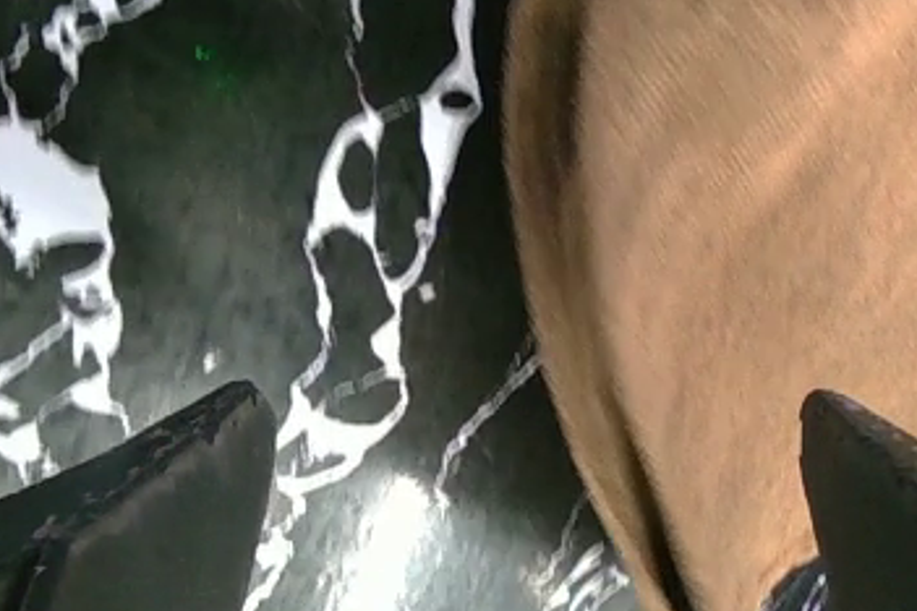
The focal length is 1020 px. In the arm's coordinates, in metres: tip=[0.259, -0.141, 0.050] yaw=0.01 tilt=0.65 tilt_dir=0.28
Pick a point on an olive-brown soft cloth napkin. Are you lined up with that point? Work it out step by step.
Olive-brown soft cloth napkin: at (850, 97)
Going straight down, the gripper lands at: (399, 263)
Gap right in the image ~ 0.090 m
Gap up in the image ~ 0.011 m
Image right, in the arm's axes = (cos(yaw), sin(yaw)) = (cos(0.01), sin(0.01)) = (1.000, 0.010)
Image up, in the arm's axes = (-sin(yaw), cos(yaw)) = (-0.010, 1.000)
Move = gap right * image right + gap up * image up = 0.090 * (1.000, 0.010) + 0.011 * (-0.010, 1.000) = (0.090, 0.012) m
New position = tip + move = (0.259, -0.141) + (0.090, 0.012) = (0.349, -0.129) m
Distance to move = sqrt(0.090**2 + 0.012**2) = 0.091 m
Lined up (within 0.02 m)? 0.091 >= 0.02, so no
